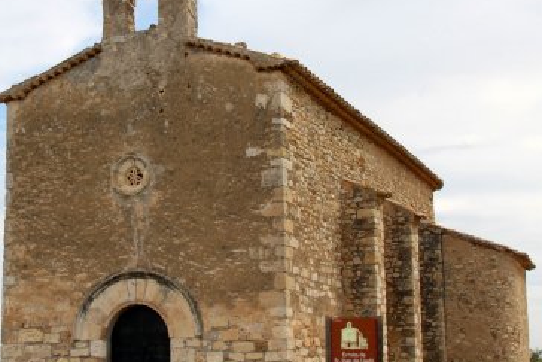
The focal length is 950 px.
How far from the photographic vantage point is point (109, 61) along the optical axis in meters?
16.2

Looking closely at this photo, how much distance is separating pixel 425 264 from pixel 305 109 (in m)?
6.60

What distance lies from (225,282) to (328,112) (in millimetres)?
4218

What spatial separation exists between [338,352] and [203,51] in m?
5.32

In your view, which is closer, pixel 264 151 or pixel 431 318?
pixel 264 151

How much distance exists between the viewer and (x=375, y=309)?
16862mm

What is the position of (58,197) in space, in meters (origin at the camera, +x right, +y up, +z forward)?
(-3.63, -0.28, 16.03)

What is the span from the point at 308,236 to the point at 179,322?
261 centimetres

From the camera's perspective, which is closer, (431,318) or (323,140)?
(323,140)

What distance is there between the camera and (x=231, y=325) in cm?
1462

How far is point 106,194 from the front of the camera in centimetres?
1569

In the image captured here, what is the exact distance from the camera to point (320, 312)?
1595 cm

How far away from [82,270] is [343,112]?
18.7 feet

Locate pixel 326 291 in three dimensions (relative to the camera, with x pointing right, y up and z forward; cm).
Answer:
(95, -189, 1636)

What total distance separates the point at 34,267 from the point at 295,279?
178 inches

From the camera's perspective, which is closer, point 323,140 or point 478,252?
point 323,140

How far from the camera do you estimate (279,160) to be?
14.8 meters

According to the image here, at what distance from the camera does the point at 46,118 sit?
647 inches

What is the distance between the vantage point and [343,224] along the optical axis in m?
17.3

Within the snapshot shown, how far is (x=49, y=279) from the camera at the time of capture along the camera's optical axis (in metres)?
15.8

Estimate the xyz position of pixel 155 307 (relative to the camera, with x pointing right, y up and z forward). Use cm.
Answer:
(-184, -202, 1508)
